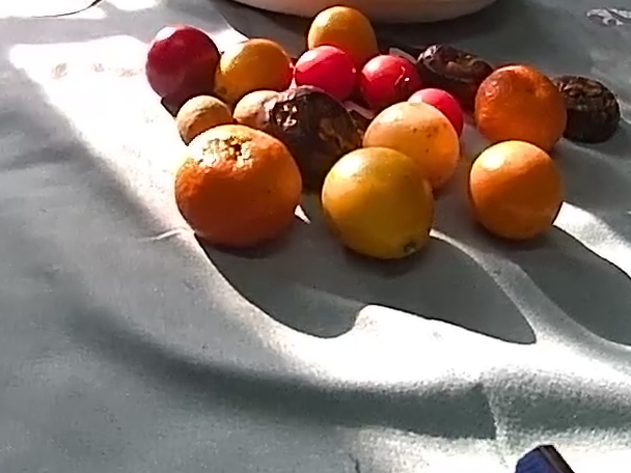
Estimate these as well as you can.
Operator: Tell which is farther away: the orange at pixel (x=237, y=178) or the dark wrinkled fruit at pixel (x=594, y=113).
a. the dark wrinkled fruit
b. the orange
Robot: a.
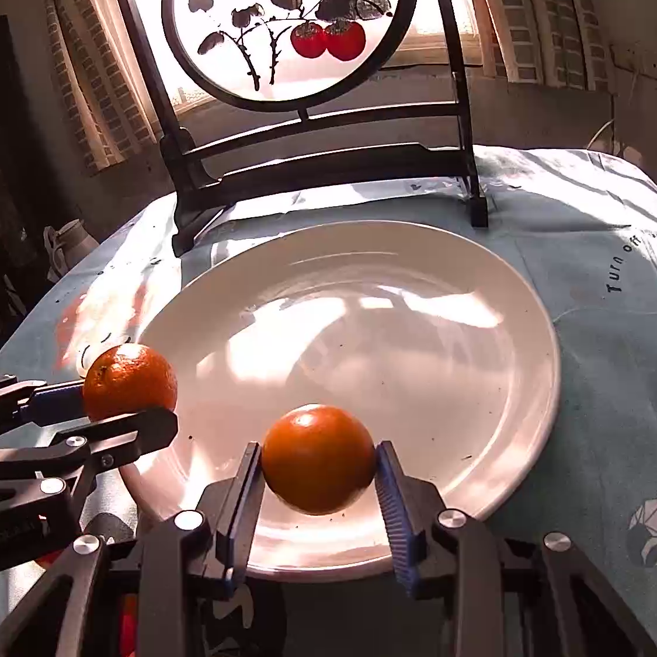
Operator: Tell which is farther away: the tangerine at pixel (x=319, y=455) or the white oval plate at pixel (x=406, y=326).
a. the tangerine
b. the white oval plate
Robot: b.
